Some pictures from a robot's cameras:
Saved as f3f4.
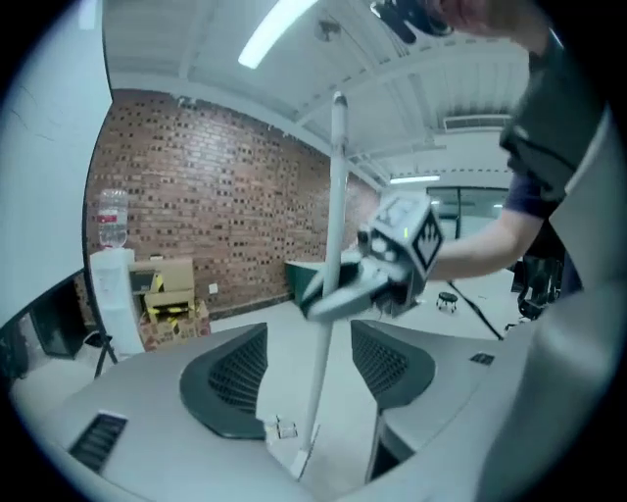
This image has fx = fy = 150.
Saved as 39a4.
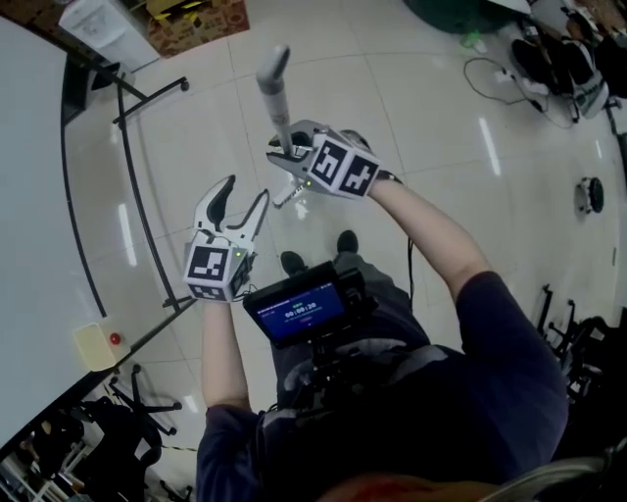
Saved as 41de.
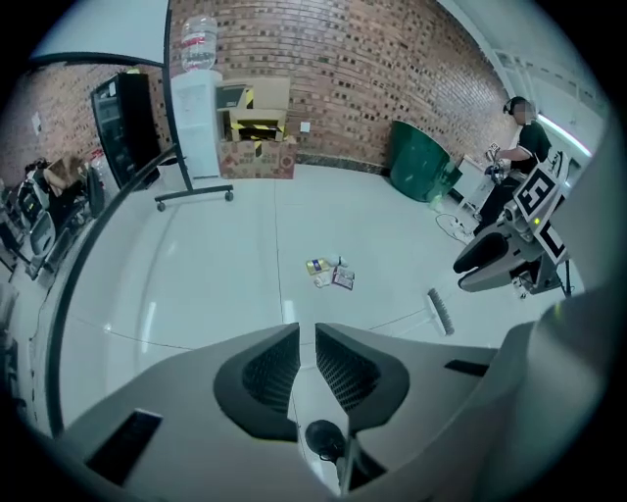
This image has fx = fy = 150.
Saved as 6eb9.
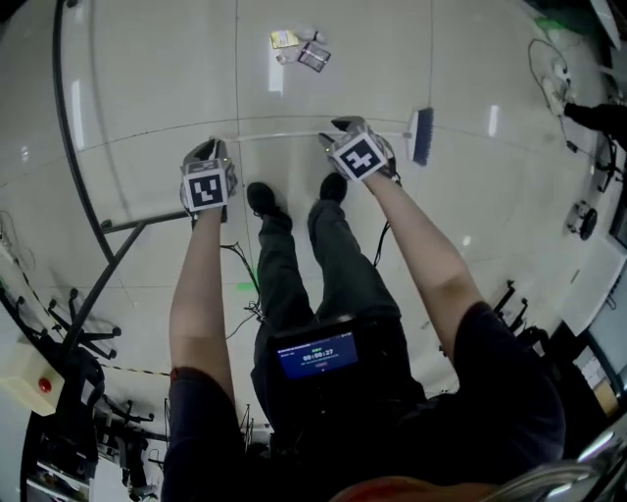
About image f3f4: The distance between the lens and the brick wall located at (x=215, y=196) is 139 centimeters.
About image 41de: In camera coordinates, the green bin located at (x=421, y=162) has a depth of 111 centimeters.
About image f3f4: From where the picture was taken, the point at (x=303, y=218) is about 228 centimeters away.
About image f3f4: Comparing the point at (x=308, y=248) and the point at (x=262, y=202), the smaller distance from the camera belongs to the point at (x=262, y=202).
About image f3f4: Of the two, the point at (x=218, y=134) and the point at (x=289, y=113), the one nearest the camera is the point at (x=218, y=134).
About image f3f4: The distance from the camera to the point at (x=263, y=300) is 189 centimeters.
